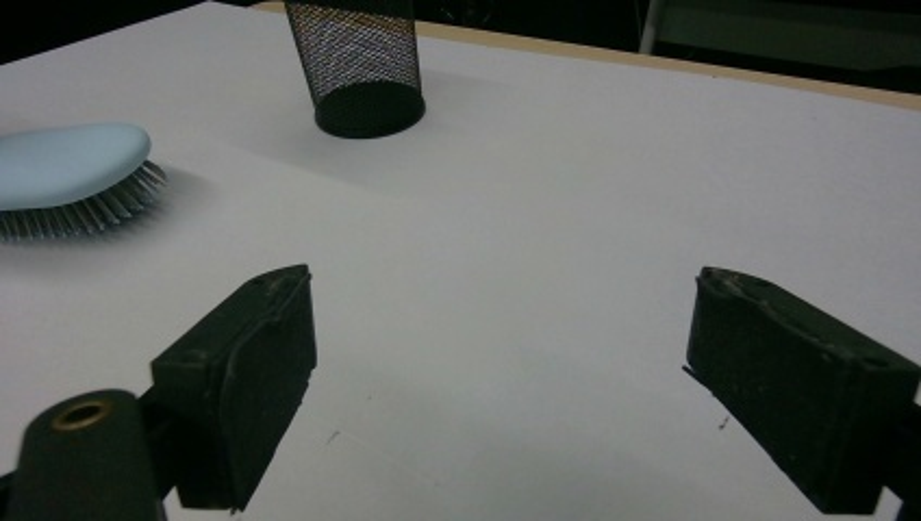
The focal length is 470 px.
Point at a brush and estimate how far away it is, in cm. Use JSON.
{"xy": [81, 179], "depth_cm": 23.1}
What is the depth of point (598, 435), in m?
0.172
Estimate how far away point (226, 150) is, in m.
0.326
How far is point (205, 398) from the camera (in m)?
0.060
